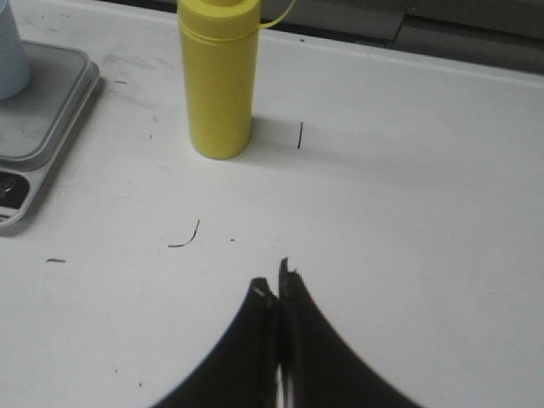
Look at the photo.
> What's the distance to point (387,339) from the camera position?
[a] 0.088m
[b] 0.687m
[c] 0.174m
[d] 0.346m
d
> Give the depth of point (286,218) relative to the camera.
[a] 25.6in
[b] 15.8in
b
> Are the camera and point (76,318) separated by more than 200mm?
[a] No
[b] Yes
b
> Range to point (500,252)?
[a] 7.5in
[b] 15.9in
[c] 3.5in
b
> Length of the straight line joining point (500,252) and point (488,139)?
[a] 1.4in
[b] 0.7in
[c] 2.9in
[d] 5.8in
d
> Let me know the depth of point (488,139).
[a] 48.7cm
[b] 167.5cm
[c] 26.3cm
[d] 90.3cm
a
